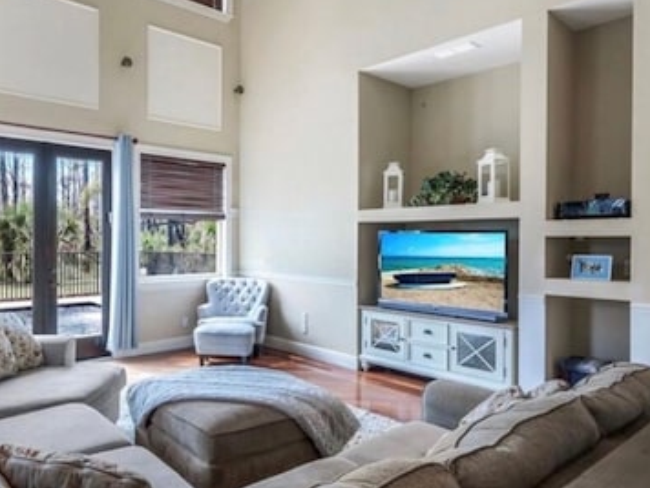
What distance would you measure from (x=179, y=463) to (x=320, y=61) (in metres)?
4.54

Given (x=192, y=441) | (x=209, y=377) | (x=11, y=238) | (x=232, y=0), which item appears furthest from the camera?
(x=232, y=0)

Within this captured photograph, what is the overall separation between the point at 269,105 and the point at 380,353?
3.19 m

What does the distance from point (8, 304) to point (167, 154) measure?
2.39 m

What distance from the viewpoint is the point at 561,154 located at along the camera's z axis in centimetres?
457

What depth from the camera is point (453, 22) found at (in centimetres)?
476

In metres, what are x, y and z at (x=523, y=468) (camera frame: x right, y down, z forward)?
(0.45, 0.53, 1.29)

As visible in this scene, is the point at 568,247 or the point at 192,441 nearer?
the point at 192,441

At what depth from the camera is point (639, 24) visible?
4029mm

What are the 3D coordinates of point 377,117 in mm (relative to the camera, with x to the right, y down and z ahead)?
(492, -1314, 5507)

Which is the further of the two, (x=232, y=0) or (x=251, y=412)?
(x=232, y=0)

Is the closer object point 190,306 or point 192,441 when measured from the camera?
point 192,441

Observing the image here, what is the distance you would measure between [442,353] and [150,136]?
3809 millimetres

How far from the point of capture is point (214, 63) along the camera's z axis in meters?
6.20

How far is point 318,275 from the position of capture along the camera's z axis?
5.71m

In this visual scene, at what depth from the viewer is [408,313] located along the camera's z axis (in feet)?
16.7

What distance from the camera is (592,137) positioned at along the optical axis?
4714mm

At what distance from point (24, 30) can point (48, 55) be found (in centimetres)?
30

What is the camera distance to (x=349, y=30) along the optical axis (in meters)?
5.42

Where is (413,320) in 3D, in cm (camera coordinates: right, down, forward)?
(79, 73, 503)

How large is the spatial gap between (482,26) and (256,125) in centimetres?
277

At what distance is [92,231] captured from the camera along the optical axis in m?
5.15

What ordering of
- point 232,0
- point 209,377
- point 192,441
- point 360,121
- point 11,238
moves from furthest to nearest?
point 232,0, point 360,121, point 11,238, point 209,377, point 192,441
